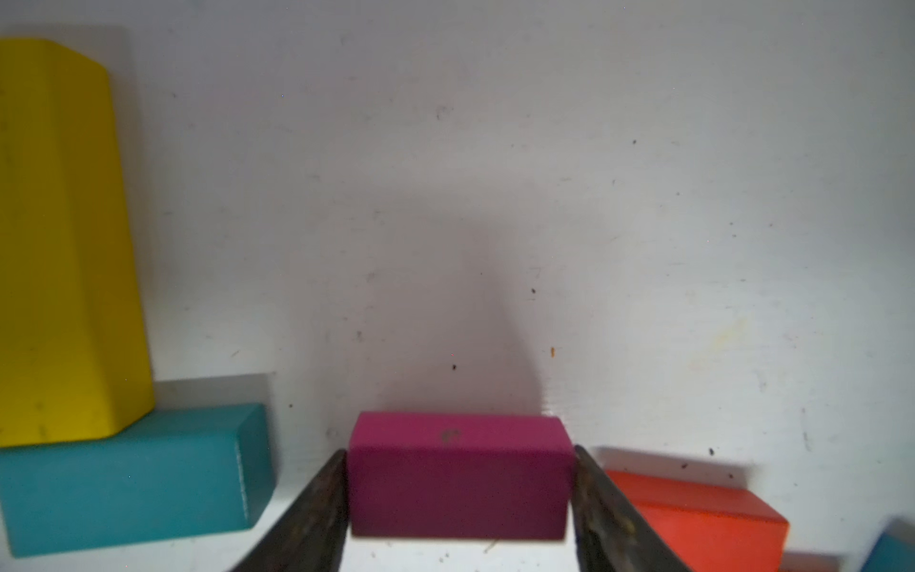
### How far am I from the small magenta rectangular block at (x=458, y=496), measured at the fingertips (centimetres)?
1.3 cm

